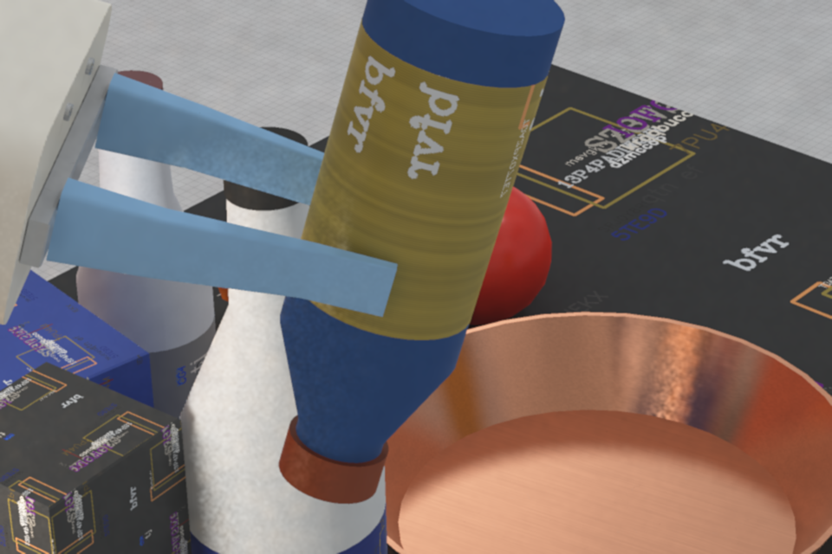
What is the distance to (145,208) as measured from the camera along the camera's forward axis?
65.0cm

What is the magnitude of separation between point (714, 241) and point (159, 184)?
43.0 centimetres

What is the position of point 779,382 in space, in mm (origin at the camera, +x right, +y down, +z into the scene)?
(176, 51, 1197)

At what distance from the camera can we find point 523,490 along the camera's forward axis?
46.49 inches

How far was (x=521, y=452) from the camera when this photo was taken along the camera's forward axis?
1208 millimetres

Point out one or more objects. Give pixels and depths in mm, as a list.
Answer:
- bottle (413, 211): 658 mm

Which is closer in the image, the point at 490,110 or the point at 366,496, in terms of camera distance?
the point at 490,110

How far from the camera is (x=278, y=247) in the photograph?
65.6 cm

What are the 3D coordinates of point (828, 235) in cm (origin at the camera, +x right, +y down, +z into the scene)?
(23.3, -2.4, 139.5)

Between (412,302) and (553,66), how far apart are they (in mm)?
933

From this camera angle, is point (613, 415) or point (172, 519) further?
point (613, 415)

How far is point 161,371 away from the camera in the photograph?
3.581ft

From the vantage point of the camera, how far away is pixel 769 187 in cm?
144.4

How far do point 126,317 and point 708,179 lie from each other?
1.598 feet

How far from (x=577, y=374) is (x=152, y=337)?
25.3cm

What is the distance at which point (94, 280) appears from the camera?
1.079 meters

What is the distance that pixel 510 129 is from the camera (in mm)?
656

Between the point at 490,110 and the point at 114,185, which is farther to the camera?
the point at 114,185
